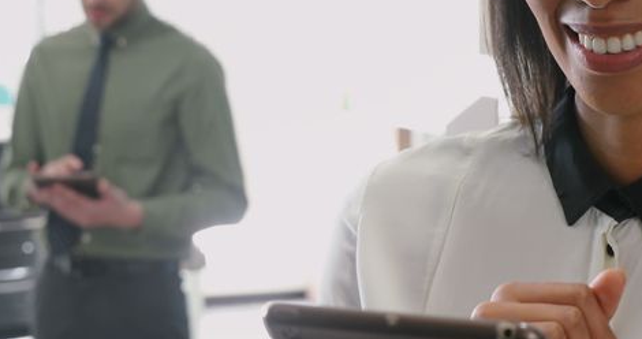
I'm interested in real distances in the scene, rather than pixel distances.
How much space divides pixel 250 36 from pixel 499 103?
6725 mm

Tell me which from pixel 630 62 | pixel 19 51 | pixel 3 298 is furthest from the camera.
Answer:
pixel 19 51

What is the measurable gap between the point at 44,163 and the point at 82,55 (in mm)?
290

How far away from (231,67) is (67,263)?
17.6 feet

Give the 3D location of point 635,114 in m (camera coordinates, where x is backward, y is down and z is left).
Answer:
(-1.32, -0.05, -0.26)

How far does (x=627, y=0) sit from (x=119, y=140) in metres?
2.56

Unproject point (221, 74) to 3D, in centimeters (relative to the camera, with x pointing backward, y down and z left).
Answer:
(-373, -22, 23)

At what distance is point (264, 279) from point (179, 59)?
517 centimetres

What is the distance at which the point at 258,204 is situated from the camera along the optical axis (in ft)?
28.3

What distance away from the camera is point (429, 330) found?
99 cm

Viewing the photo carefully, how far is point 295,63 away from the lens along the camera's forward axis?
8.93 m

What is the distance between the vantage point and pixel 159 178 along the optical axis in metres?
3.69

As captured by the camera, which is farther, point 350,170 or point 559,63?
point 350,170

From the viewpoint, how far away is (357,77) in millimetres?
8945

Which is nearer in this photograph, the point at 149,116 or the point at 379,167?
the point at 379,167

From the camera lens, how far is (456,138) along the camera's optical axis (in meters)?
1.46

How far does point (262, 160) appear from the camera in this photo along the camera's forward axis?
8.70 meters

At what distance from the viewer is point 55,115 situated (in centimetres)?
371

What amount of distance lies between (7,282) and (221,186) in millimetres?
2316

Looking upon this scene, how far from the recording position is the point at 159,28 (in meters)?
3.74

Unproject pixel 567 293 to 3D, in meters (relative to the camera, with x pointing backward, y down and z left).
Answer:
(-1.10, 0.08, -0.17)

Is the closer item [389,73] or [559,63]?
[559,63]

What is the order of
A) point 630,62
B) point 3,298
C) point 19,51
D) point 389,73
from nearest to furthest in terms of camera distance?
1. point 630,62
2. point 389,73
3. point 3,298
4. point 19,51
